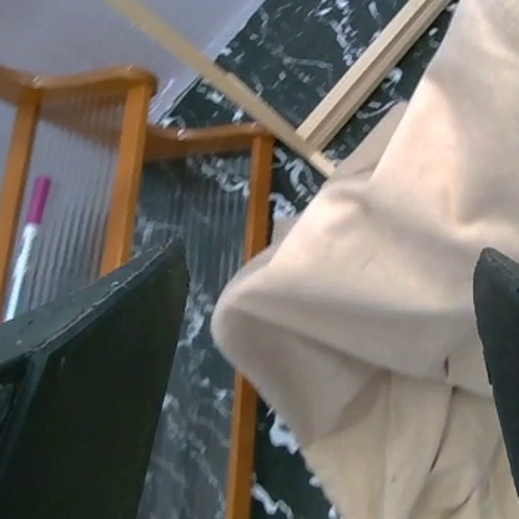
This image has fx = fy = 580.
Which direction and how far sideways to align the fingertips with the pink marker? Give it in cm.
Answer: left 24.2 cm
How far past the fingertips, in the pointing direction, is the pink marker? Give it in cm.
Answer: ~22.4 cm
